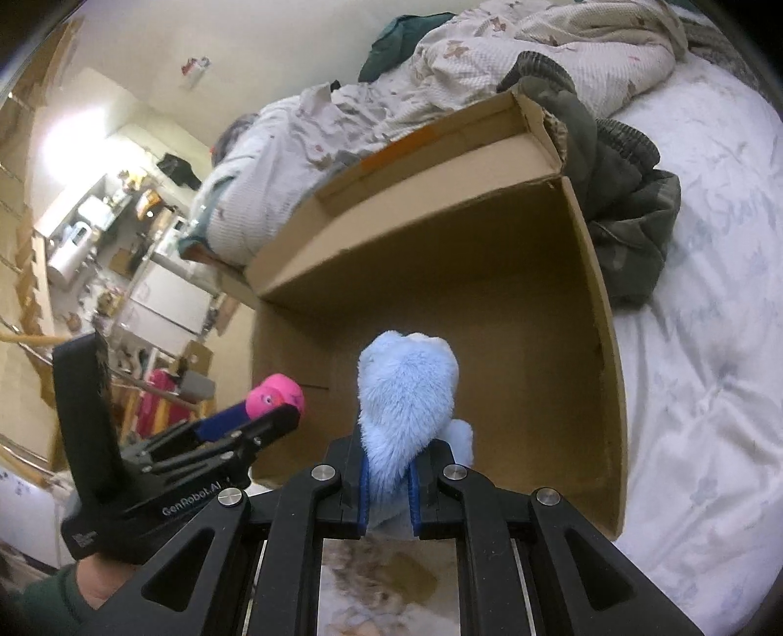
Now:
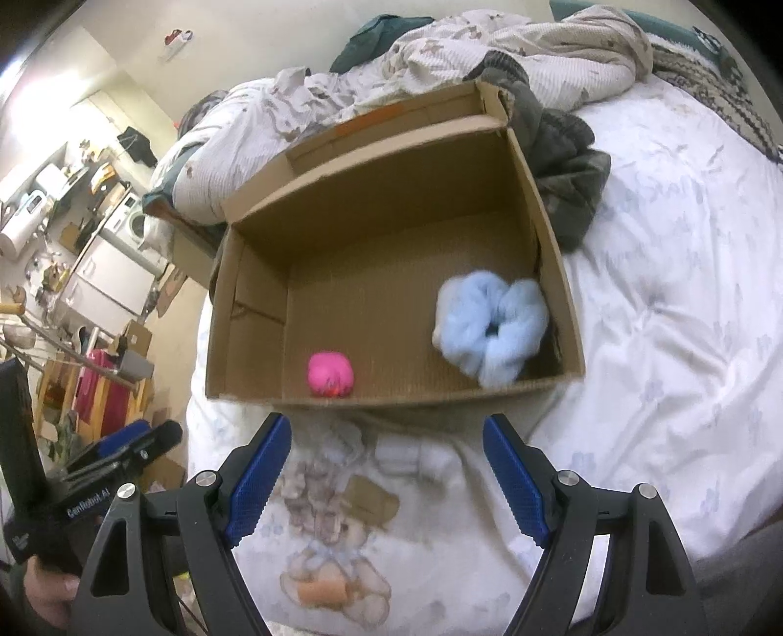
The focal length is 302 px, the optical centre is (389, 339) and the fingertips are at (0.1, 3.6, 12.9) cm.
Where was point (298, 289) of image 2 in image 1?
[343, 354]
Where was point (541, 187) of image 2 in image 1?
[605, 237]
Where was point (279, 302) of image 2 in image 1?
[322, 368]
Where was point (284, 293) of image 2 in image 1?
[327, 357]
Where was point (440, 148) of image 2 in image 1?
[485, 205]
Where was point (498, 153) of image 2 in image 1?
[552, 206]
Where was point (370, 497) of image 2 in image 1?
[409, 576]
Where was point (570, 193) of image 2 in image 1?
[639, 242]
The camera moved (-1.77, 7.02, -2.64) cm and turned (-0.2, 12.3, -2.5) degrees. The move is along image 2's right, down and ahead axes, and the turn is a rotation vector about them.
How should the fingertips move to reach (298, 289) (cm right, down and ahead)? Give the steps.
In image 1: (343, 354)
Lens distortion: small
Without the rotation = (343, 354) rotated by (0.2, -12.3, 2.5) degrees = (273, 350)
Parallax in y = 350 − 289 = 61 px
Pixels from centre = 350 − 339 = 11 px
Depth = (focal length × move down − pixels from centre × move ahead) ÷ parallax = (302 × 7.02 − 11 × (-2.64)) ÷ 61 = (2120.04 − (-29.04)) ÷ 61 = 2149.08 ÷ 61 = 35.2 cm
Right of the camera ≈ -11.1 cm
Down from the camera ≈ -6.0 cm
Offset = (right, down, depth) − fingertips = (-11.1, -6.0, 35.2) − (0.1, 3.6, 12.9) = (-11.2, -9.6, 22.3) cm
Between the fingers? no
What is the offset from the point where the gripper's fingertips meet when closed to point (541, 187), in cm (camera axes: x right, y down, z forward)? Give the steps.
In image 1: (605, 237)
Lens distortion: too large to triangulate
Depth by eye ≈ 23.1 cm
Right of the camera ≈ 14.3 cm
Down from the camera ≈ -14.3 cm
Offset = (right, down, depth) − fingertips = (14.3, -14.3, 23.1) − (0.1, 3.6, 12.9) = (14.2, -17.9, 10.2) cm
Between the fingers? no
